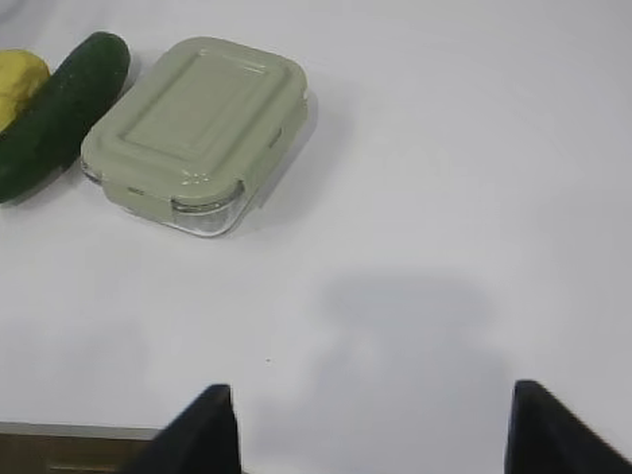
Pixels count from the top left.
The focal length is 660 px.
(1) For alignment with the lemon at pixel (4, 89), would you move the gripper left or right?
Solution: left
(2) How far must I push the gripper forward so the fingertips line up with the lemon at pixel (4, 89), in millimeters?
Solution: 374 mm
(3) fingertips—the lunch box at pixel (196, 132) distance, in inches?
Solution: 12.6 in
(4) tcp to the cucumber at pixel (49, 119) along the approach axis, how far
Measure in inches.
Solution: 13.7 in
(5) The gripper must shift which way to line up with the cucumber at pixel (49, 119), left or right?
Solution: left
